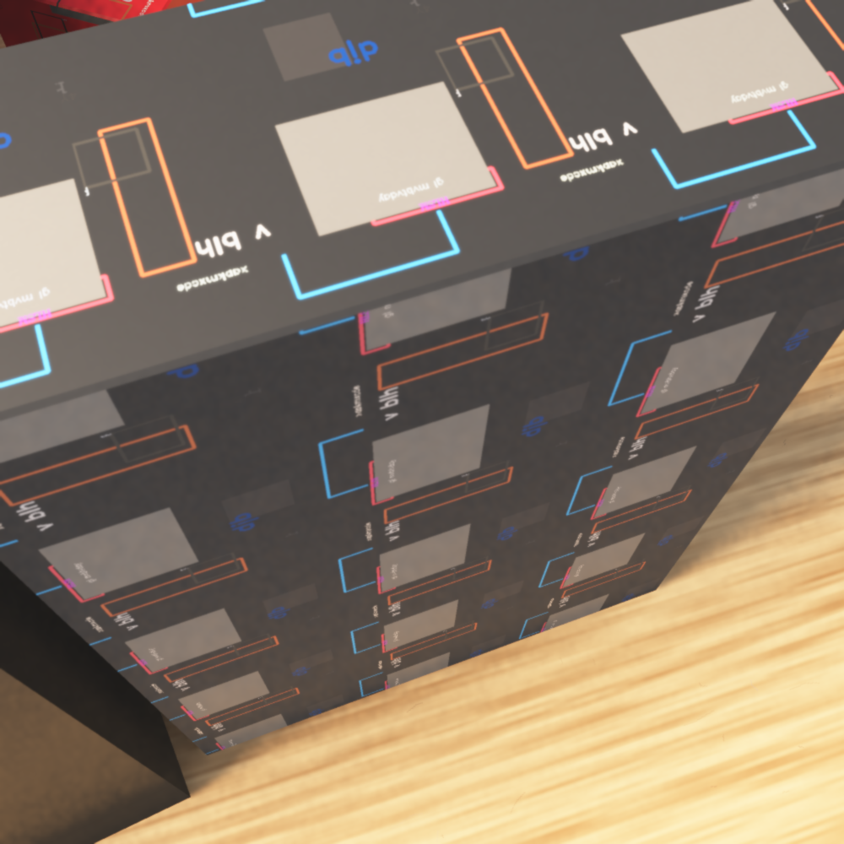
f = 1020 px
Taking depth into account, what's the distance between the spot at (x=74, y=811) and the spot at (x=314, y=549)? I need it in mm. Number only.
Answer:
121
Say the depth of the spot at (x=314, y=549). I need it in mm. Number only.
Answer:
195
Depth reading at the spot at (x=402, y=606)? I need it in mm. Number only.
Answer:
249
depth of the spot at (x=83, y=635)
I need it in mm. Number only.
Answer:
191
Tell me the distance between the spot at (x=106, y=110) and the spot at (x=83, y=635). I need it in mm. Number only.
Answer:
98
